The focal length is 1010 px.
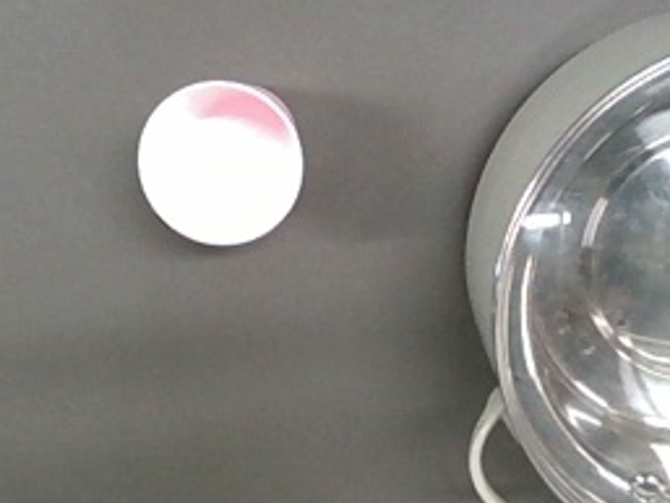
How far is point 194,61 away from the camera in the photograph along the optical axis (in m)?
0.55

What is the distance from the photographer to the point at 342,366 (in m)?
0.59

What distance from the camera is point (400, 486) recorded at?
1.979 feet

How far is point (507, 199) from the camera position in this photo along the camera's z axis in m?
0.46

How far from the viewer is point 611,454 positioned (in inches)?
17.51

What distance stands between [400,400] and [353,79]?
0.19m

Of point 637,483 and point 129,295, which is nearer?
point 637,483

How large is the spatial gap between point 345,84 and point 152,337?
18.2cm

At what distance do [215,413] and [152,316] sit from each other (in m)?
0.07

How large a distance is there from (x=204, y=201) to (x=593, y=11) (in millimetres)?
227

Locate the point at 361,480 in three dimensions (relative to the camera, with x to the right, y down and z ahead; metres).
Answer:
(0.016, 0.139, 0.603)

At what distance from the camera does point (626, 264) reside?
0.52 m

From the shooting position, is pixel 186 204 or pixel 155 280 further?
pixel 155 280

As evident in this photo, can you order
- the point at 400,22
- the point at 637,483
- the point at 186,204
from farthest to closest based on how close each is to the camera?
the point at 400,22 → the point at 186,204 → the point at 637,483

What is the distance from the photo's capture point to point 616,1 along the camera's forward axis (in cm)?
52.8

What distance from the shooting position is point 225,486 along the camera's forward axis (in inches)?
23.95

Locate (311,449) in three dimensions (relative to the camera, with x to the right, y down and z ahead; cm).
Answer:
(-1.4, 11.9, 59.9)

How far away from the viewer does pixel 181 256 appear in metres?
0.57

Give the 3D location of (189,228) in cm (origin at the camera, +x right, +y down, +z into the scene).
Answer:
(-6.7, -1.0, 47.5)

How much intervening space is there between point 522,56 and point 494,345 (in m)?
0.17

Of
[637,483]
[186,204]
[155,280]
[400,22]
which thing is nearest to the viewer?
[637,483]

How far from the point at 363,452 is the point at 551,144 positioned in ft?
0.81
